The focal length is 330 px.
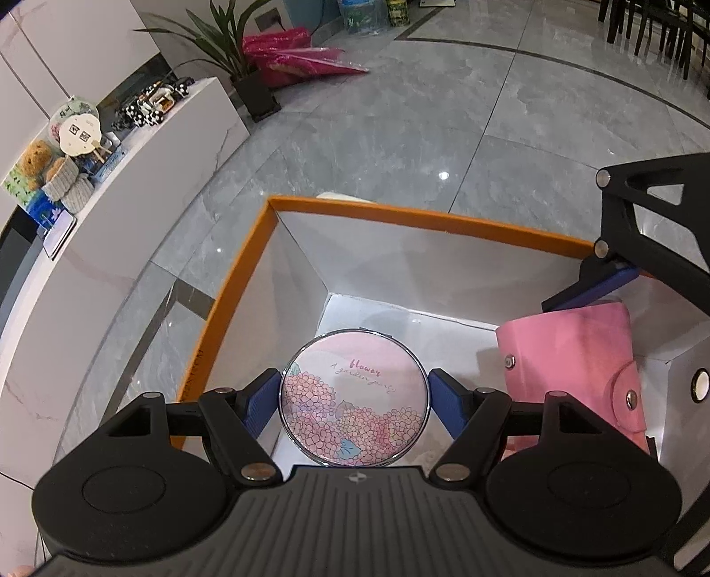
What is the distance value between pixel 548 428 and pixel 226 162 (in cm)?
129.4

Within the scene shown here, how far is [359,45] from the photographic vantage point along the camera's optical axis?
139.9 cm

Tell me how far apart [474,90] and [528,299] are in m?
1.176

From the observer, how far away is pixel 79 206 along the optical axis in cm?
73.9

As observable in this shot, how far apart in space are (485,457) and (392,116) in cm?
115.1

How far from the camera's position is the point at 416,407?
4.58 inches

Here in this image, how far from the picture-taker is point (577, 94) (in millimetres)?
896

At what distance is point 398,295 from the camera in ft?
0.717

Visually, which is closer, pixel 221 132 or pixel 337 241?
pixel 337 241

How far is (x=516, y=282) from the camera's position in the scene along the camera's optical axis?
160mm

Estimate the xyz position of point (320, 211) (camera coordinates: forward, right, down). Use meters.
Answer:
(0.163, -0.019, -0.043)

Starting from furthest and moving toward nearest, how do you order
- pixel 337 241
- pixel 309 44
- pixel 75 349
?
pixel 309 44 > pixel 75 349 > pixel 337 241

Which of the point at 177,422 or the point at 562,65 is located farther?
the point at 562,65

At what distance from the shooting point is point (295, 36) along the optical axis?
125.7cm

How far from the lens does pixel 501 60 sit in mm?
1090

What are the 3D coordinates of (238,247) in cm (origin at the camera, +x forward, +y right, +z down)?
(88.6, -33.4, -13.7)

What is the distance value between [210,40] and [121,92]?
15.40 inches

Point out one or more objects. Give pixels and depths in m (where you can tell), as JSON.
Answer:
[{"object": "orange-edged box", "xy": [399, 217], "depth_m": 0.148}, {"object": "round floral compact mirror", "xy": [355, 399]}]
